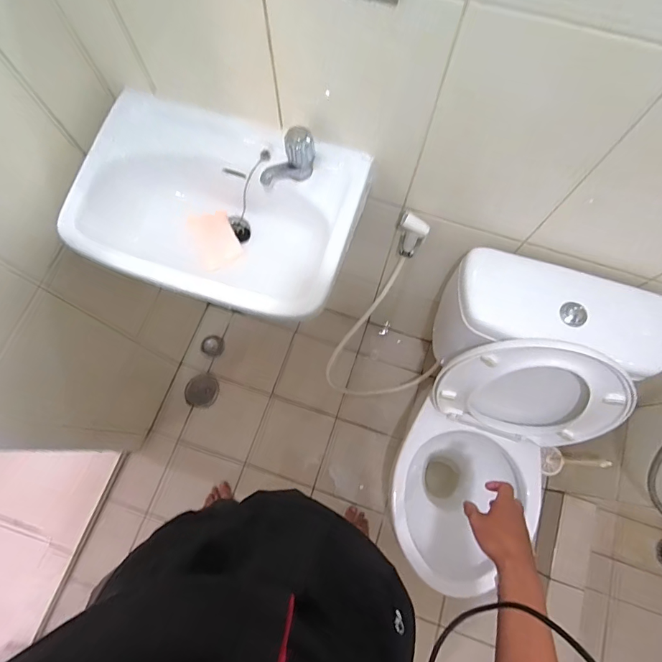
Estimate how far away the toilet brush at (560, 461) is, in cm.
116.0
